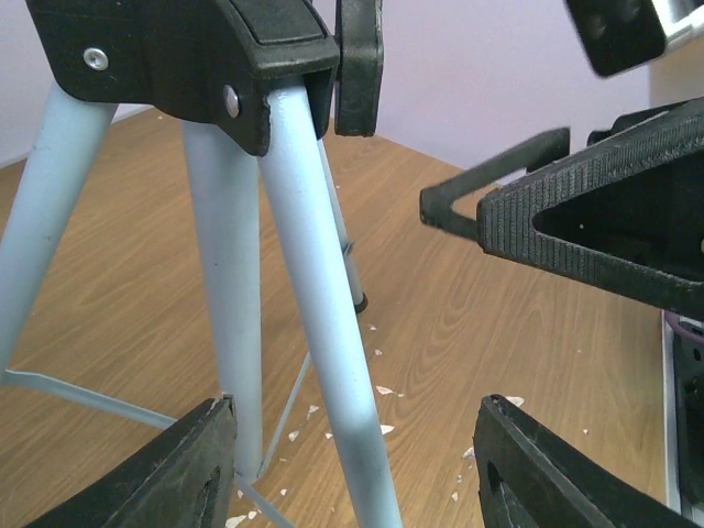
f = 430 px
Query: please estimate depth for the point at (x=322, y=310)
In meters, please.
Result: 0.095 m
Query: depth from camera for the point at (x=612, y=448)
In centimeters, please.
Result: 34.0 cm
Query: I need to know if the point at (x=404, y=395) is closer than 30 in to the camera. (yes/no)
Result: yes
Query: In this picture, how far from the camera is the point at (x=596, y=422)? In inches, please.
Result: 13.9 in
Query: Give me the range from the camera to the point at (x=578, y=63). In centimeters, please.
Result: 51.7 cm
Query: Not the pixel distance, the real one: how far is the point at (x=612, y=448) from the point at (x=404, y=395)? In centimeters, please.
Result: 17.0 cm
